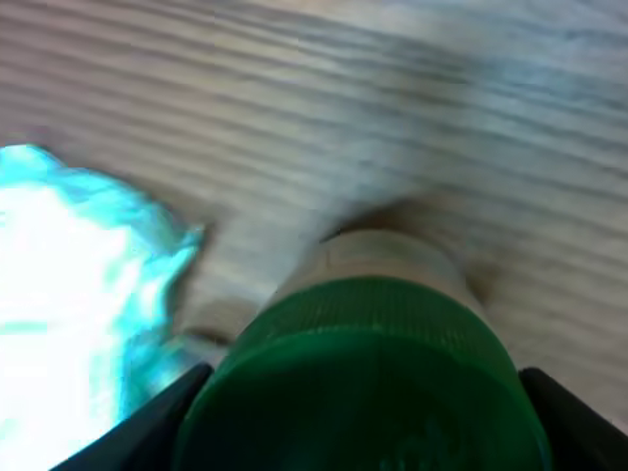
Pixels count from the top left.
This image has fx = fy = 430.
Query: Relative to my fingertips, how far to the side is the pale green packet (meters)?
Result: Centering the tool tip on the pale green packet calls for a sideways translation of 0.102 meters left.
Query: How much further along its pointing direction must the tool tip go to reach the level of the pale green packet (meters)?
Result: The fingertips would come level with the pale green packet after a forward move of 0.056 meters.
